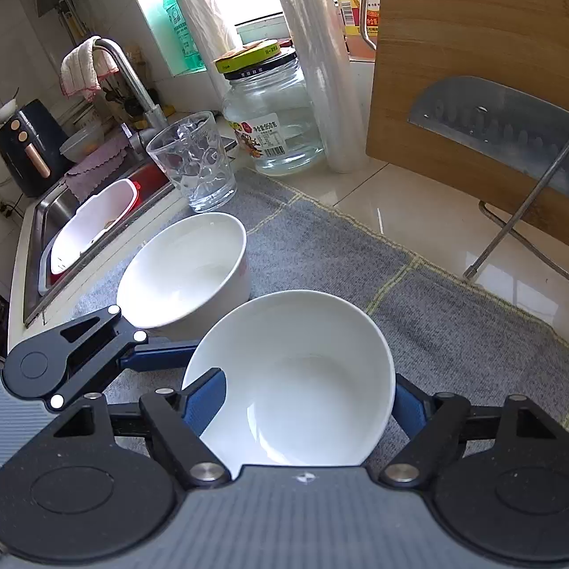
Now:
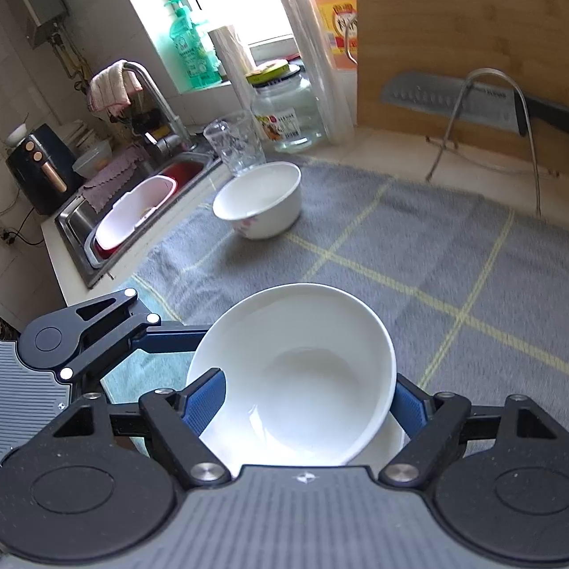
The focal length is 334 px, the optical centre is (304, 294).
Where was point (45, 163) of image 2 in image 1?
[29, 145]
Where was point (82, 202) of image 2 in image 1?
[64, 191]
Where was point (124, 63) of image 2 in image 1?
[96, 40]
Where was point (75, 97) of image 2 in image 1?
hidden
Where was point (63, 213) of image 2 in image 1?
[44, 202]
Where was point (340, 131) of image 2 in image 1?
[346, 153]
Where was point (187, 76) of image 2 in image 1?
[181, 55]
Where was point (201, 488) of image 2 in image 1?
on the gripper
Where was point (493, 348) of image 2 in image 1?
out of view
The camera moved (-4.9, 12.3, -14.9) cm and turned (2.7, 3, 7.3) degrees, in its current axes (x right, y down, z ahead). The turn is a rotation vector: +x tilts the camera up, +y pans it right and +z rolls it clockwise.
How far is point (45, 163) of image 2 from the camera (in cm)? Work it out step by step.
In image 1: (29, 145)
Lens distortion: too large to triangulate
Depth by eye ~ 77.3 cm
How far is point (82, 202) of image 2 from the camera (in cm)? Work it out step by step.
In image 1: (64, 191)
Lens distortion: too large to triangulate
Depth by eye ~ 85.9 cm
